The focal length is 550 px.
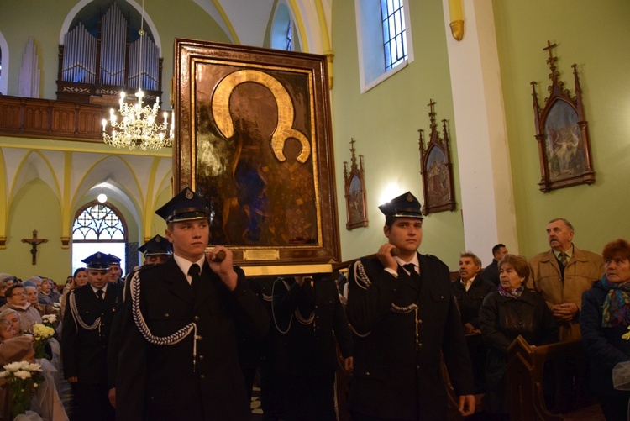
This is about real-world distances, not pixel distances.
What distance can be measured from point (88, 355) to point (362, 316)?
2724 millimetres

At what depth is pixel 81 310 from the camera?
427cm

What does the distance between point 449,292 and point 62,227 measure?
50.3 feet

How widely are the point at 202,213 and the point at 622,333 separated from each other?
102 inches

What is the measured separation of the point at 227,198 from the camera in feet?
10.2

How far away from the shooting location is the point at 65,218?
15609 mm

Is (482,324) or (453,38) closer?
(482,324)

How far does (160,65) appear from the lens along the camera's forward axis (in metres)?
16.3

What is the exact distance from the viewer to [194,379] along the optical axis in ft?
7.45

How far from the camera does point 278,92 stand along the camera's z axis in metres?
3.34

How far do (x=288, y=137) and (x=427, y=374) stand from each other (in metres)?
1.62

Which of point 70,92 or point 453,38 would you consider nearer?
point 453,38

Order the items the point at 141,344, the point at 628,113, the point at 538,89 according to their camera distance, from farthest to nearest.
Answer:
the point at 538,89
the point at 628,113
the point at 141,344

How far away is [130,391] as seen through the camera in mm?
2180

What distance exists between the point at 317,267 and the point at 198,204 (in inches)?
40.0

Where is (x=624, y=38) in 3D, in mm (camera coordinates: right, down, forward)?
(3299, -1835, 5816)

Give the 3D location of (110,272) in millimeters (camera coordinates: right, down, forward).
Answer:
(-2145, 652, 5723)

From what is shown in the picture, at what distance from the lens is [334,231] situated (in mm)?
3279

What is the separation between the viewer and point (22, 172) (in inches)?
588

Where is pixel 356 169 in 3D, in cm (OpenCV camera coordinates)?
(80, -79, 1054)

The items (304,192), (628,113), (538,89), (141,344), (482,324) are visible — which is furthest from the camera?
(538,89)

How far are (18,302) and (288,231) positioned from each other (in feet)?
13.0
